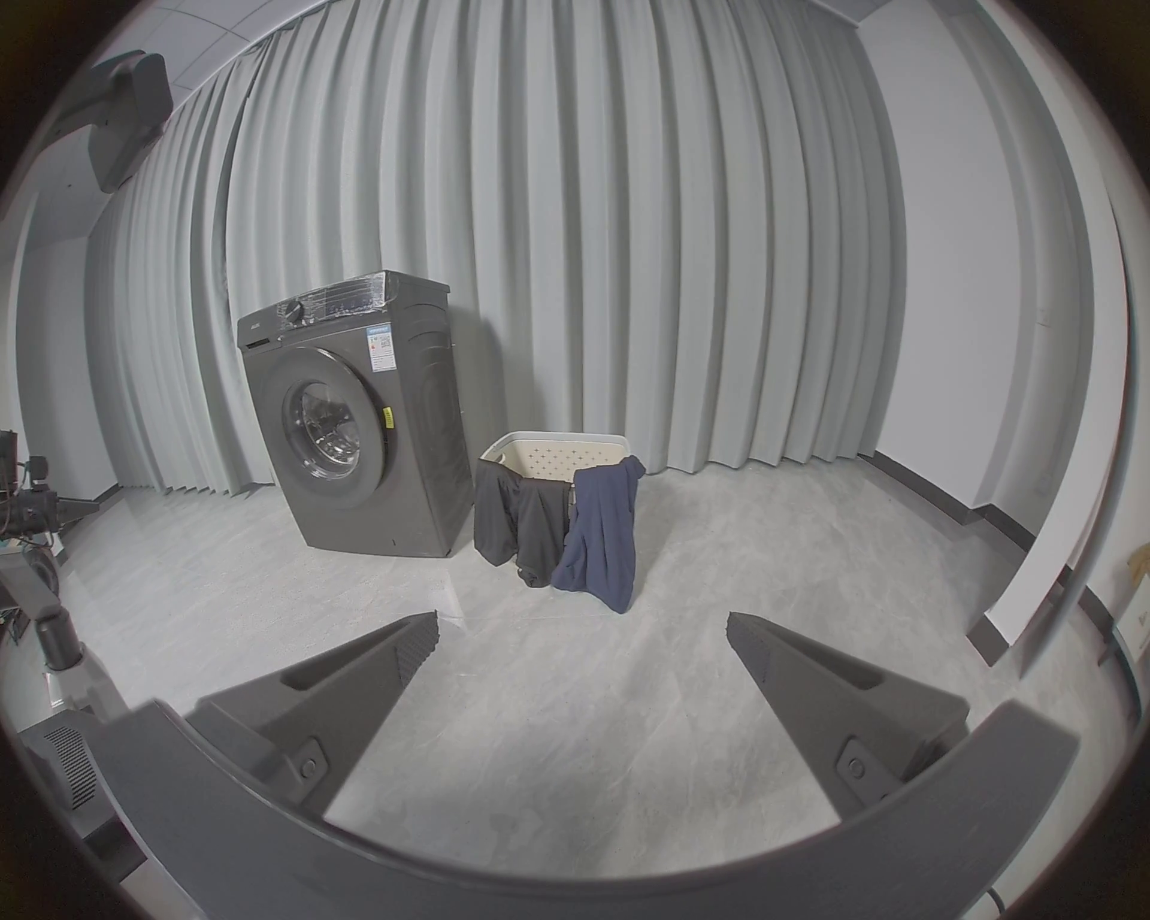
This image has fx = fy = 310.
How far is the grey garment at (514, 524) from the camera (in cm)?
79.0
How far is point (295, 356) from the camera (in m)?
0.61
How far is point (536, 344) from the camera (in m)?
1.21
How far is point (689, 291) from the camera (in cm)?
111.5
